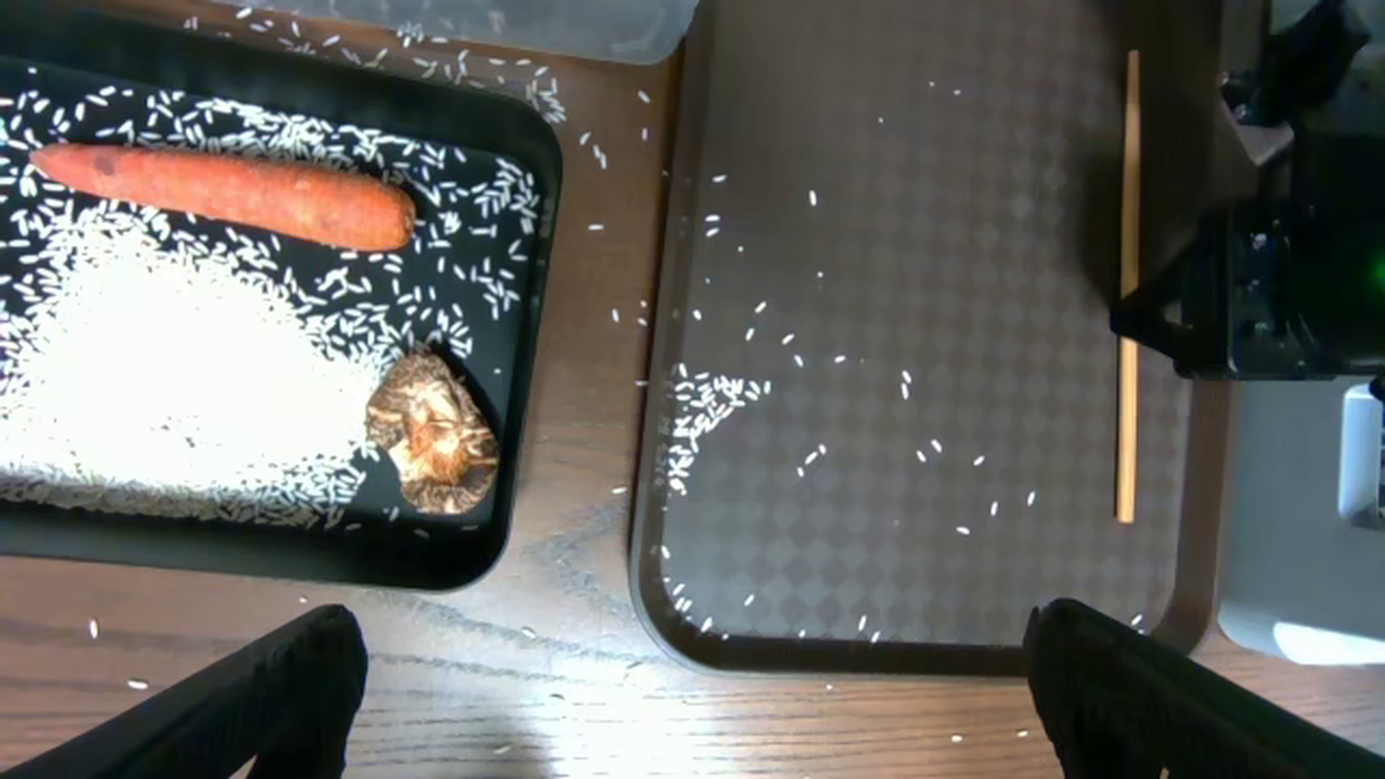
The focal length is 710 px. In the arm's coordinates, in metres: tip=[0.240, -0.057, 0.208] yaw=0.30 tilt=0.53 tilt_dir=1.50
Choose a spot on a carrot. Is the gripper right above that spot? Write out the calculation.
Carrot: at (314, 204)
Going straight down, the gripper lands at: (589, 481)
Gap right in the picture ≈ -0.106 m
Gap up in the picture ≈ 0.106 m
Picture right, in the arm's axes = (cos(yaw), sin(yaw)) = (cos(0.30), sin(0.30)) = (0.955, 0.296)
Picture up, in the arm's axes = (-sin(yaw), cos(yaw)) = (-0.296, 0.955)
Move = gap right * picture right + gap up * picture up = -0.106 * (0.955, 0.296) + 0.106 * (-0.296, 0.955) = (-0.133, 0.070) m
Goal = tip + move = (0.240, -0.057) + (-0.133, 0.070) = (0.107, 0.013) m
Distance to move = sqrt((-0.133)^2 + 0.070^2) = 0.150 m
Lined up (within 0.02 m)? 0.150 >= 0.02, so no
